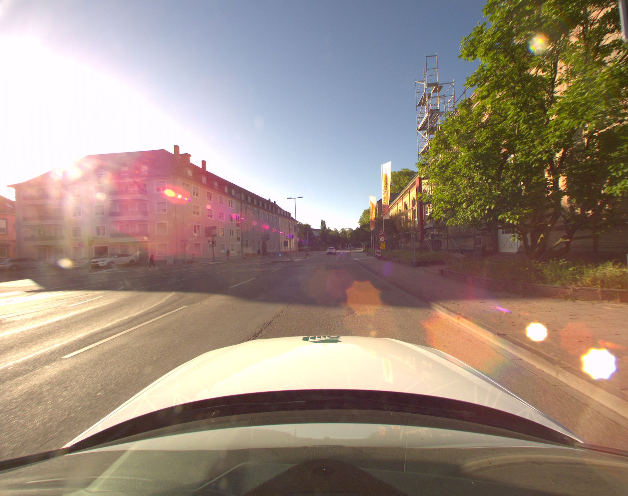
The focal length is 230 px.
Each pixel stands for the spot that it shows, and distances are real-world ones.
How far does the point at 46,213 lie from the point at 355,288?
44.9 metres

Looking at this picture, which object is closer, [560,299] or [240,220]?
[560,299]

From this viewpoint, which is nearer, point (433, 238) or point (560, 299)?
point (560, 299)

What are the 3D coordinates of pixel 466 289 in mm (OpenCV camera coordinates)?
(4411, 1264, 7021)

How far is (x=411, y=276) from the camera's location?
10.2 metres

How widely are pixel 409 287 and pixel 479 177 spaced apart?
3.84 meters

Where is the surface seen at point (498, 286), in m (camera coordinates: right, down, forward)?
(5.17, 1.12, 6.76)

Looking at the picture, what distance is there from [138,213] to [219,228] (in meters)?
11.6

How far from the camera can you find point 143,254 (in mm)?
30614

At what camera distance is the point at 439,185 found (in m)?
8.01

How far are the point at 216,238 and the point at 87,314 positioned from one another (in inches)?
1335

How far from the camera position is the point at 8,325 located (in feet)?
17.2

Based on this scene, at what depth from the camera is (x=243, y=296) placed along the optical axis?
7488mm

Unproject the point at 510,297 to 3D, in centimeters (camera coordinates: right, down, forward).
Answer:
(475, 123, 581)

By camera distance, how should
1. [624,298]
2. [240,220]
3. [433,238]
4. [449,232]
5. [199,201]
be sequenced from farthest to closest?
1. [240,220]
2. [199,201]
3. [433,238]
4. [449,232]
5. [624,298]

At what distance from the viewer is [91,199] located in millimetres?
31174

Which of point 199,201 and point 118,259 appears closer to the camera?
point 118,259

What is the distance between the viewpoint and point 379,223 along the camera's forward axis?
1109 inches

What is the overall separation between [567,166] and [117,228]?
1617 inches

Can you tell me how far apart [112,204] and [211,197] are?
39.6 feet

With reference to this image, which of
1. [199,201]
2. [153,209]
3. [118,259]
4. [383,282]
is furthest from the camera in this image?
[199,201]

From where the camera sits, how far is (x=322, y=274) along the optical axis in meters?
13.2

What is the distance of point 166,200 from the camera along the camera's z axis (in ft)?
99.0
